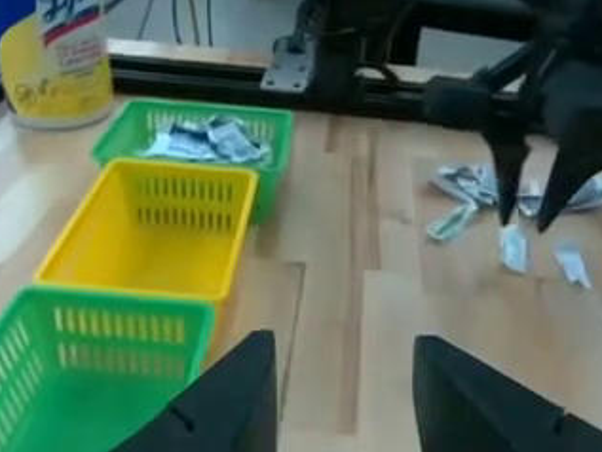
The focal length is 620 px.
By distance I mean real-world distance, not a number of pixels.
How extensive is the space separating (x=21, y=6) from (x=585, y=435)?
0.608m

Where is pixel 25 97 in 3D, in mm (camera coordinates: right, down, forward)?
(-272, -126, 607)

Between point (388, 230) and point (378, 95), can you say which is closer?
point (388, 230)

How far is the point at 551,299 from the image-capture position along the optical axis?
1.492 ft

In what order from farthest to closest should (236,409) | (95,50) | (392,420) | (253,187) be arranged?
1. (95,50)
2. (253,187)
3. (392,420)
4. (236,409)

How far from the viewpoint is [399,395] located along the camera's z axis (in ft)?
1.212

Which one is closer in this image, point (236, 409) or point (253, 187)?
point (236, 409)

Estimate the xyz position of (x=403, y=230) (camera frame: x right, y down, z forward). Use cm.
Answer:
(8.6, 0.4, 51.7)

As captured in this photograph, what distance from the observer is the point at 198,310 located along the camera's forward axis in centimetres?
33.9

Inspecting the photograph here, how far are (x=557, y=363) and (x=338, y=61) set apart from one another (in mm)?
409

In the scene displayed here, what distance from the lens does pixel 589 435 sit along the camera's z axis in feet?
0.225

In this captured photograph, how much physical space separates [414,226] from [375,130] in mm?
185

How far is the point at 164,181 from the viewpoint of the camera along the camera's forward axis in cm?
47.2

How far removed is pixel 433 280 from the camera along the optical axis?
18.33 inches

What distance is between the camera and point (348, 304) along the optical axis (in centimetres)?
43.7

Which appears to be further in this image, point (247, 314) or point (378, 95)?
point (378, 95)

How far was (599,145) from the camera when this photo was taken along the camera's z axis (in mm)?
378

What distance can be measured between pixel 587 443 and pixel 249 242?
0.431 metres

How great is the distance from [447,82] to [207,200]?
197 mm

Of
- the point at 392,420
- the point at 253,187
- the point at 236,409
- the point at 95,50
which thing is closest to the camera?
the point at 236,409

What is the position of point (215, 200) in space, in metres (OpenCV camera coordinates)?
(-0.066, -0.020, 0.478)

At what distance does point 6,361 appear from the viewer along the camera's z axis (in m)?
0.322

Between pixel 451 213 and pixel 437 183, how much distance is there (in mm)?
49
